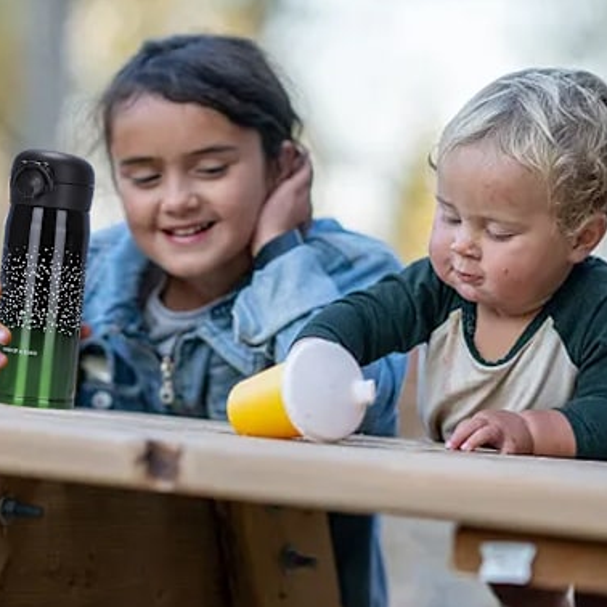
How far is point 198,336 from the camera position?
4879 millimetres

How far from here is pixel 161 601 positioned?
4.35 metres

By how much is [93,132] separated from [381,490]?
281 cm

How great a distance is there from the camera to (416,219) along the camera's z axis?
36.7 meters

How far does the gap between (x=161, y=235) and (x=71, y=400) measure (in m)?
0.60

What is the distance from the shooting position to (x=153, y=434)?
285 cm

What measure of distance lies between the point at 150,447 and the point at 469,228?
114cm

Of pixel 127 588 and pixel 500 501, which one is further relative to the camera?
pixel 127 588

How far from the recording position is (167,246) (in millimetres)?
4849

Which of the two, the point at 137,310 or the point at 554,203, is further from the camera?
the point at 137,310

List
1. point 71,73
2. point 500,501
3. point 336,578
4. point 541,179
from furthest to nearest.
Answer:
point 71,73, point 336,578, point 541,179, point 500,501

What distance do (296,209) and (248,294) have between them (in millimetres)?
288

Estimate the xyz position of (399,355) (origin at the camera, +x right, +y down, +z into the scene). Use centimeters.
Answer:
(13, 7, 469)

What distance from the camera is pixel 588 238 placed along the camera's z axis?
3894 mm

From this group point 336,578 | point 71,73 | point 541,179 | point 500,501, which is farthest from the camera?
point 71,73

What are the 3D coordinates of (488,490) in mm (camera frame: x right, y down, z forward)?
(132, 133, 2427)

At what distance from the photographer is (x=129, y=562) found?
4.27 m

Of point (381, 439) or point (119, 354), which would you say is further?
point (119, 354)

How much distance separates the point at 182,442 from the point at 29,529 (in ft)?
4.03

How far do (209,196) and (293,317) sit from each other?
326 millimetres

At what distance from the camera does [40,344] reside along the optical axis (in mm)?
4224

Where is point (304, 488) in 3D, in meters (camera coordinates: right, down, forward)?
(0.00, 0.14, 2.56)

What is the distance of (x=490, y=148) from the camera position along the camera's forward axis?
3.72 metres
